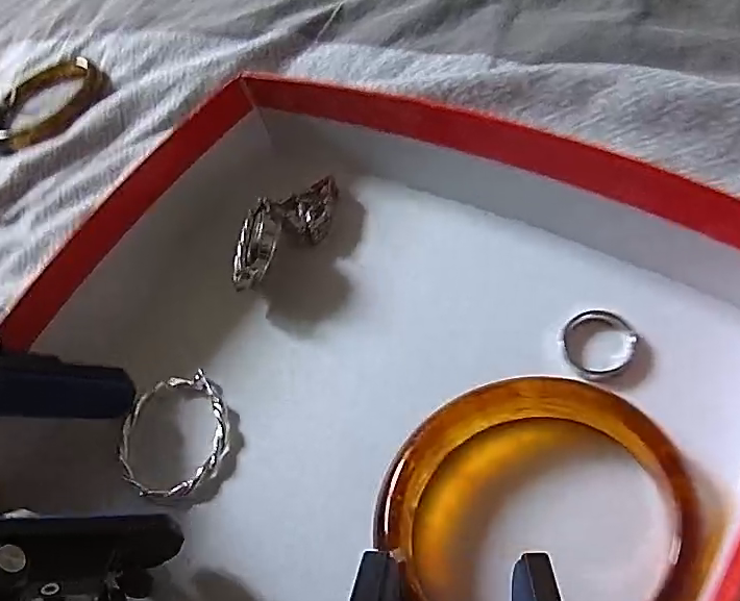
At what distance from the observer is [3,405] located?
16.3cm

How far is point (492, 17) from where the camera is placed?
274 mm

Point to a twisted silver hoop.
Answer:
(215, 447)

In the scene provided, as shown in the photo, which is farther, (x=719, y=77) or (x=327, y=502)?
(x=719, y=77)

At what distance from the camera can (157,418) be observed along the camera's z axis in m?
0.186

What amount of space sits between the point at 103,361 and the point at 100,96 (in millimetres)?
181

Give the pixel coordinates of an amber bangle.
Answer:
(545,404)

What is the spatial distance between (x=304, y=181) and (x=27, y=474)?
0.453 feet

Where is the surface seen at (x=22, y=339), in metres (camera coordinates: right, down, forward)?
(-0.112, 0.008, 0.186)

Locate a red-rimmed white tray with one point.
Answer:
[475, 270]

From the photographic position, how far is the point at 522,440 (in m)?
0.155

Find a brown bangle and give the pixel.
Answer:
(63, 111)

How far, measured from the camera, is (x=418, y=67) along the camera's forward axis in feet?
0.853

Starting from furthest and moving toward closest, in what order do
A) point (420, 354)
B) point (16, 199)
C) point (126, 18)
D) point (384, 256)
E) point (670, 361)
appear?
1. point (126, 18)
2. point (16, 199)
3. point (384, 256)
4. point (420, 354)
5. point (670, 361)

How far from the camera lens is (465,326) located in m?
0.180

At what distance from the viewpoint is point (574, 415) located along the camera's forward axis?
15.1 centimetres

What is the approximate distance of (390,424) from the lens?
16.7 cm

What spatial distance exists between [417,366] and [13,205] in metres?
0.223

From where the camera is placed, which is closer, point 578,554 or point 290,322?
point 578,554

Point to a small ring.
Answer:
(572, 345)

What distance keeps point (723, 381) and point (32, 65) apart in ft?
1.415

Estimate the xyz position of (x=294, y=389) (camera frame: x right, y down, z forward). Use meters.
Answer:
(-0.022, 0.025, 0.181)
